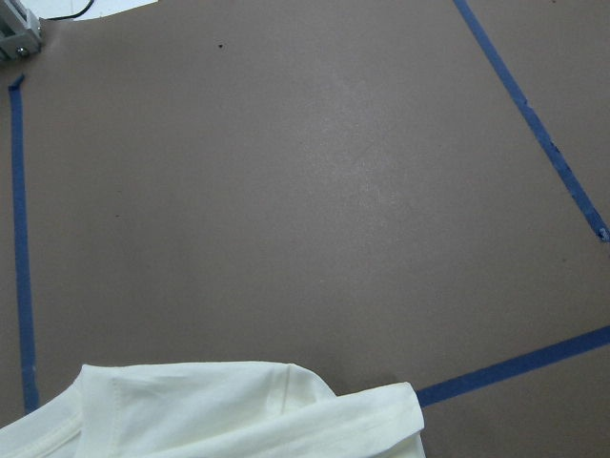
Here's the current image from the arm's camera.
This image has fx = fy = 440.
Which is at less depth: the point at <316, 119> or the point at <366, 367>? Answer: The point at <366, 367>.
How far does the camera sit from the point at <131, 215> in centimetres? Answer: 33 cm.
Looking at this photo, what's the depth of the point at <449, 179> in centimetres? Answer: 32 cm.
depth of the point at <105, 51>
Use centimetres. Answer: 40 cm.
